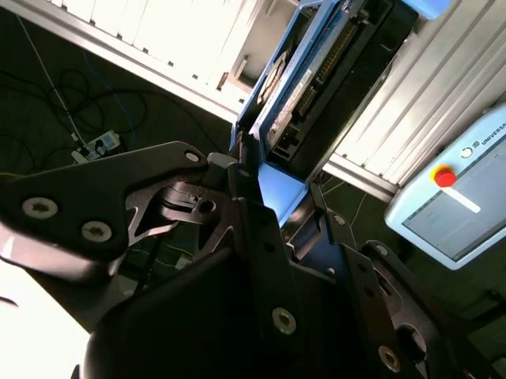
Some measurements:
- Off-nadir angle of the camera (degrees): 29
